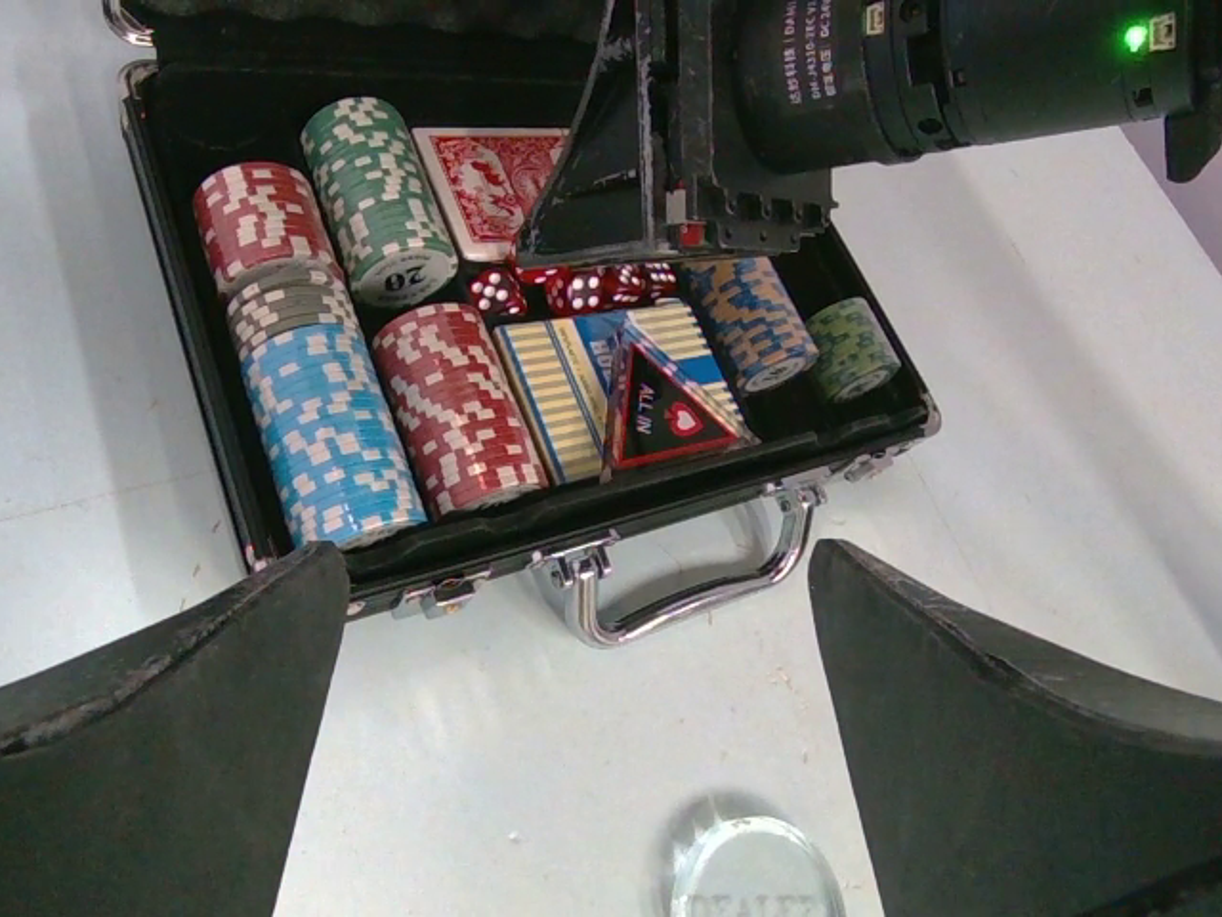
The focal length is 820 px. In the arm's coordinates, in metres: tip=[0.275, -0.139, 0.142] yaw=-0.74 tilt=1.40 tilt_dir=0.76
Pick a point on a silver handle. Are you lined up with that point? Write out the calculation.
Silver handle: pixel (579, 568)
Where the gripper would land if it went straight down: (410, 709)
Gap right in the image ≈ 0.045 m
Gap up in the image ≈ 0.043 m
Image right, in the arm's axes = (cos(yaw), sin(yaw)) = (cos(-0.74), sin(-0.74)) = (0.738, -0.674)
Image up, in the arm's axes = (-sin(yaw), cos(yaw)) = (0.674, 0.738)
Move = gap right × image right + gap up × image up = 0.045 × (0.738, -0.674) + 0.043 × (0.674, 0.738) = (0.062, 0.001) m
Goal = tip + move = (0.275, -0.139) + (0.062, 0.001) = (0.337, -0.138) m
Distance to move = √(0.062² + 0.001²) = 0.062 m
Lined up (within 0.02 m)? 0.062 ≥ 0.02, so no
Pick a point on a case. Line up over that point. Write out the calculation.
Case: pixel (241, 75)
Where the gripper would land if it went straight down: (410, 709)
Gap right in the image ≈ -0.091 m
Gap up in the image ≈ 0.204 m
Image right, in the arm's axes = (cos(yaw), sin(yaw)) = (cos(-0.74), sin(-0.74)) = (0.738, -0.674)
Image up, in the arm's axes = (-sin(yaw), cos(yaw)) = (0.674, 0.738)
Move = gap right × image right + gap up × image up = -0.091 × (0.738, -0.674) + 0.204 × (0.674, 0.738) = (0.070, 0.212) m
Goal = tip + move = (0.275, -0.139) + (0.070, 0.212) = (0.345, 0.073) m
Distance to move = √(0.070² + 0.212²) = 0.223 m
Lined up before moving (within 0.02 m)? 0.223 ≥ 0.02, so no
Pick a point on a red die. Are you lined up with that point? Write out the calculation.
Red die: pixel (495, 291)
Where the gripper would land if it went straight down: (410, 709)
Gap right in the image ≈ 0.012 m
Gap up in the image ≈ 0.152 m
Image right, in the arm's axes = (cos(yaw), sin(yaw)) = (cos(-0.74), sin(-0.74)) = (0.738, -0.674)
Image up, in the arm's axes = (-sin(yaw), cos(yaw)) = (0.674, 0.738)
Move = gap right × image right + gap up × image up = 0.012 × (0.738, -0.674) + 0.152 × (0.674, 0.738) = (0.111, 0.104) m
Goal = tip + move = (0.275, -0.139) + (0.111, 0.104) = (0.386, -0.035) m
Distance to move = √(0.111² + 0.104²) = 0.152 m
Lined up (within 0.02 m)? 0.152 ≥ 0.02, so no
